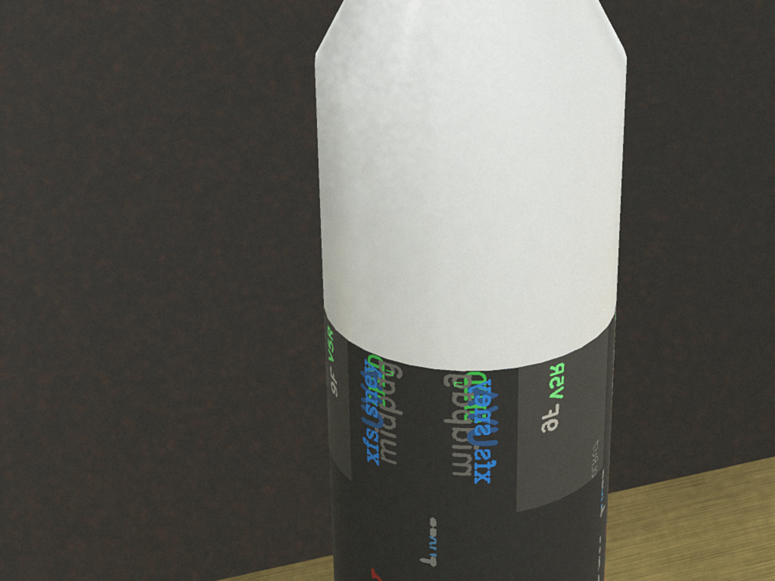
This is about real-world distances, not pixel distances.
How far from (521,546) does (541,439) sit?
0.119ft

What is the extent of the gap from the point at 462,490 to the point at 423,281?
6.8 cm

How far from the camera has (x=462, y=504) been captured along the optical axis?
1.802 ft

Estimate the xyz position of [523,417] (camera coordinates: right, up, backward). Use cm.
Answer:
(3.9, -3.6, -53.8)

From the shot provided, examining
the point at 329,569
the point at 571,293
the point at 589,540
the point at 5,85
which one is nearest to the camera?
the point at 571,293

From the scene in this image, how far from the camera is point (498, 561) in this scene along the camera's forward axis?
1.835 ft

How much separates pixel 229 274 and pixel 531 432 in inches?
20.34

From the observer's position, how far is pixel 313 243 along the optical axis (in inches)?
41.30

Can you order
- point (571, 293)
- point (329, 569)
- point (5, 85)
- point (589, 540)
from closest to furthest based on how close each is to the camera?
point (571, 293) < point (589, 540) < point (329, 569) < point (5, 85)

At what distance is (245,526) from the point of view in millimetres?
1117

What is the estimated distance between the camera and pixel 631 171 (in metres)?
1.101

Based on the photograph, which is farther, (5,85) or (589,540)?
(5,85)

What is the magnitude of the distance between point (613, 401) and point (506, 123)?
0.694 meters

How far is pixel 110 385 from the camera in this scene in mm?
1044

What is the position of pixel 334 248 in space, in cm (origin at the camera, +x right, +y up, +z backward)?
(-1.5, 1.2, -53.8)

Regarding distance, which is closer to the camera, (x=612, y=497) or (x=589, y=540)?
(x=589, y=540)

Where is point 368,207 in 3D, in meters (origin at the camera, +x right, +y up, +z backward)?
(-0.005, 0.023, -0.518)

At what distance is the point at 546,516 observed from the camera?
558 mm

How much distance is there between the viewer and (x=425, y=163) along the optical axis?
19.75 inches

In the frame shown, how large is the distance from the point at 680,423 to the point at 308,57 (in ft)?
1.206

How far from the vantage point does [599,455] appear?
1.866ft

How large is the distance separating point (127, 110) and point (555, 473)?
485 mm

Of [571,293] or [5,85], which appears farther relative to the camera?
[5,85]
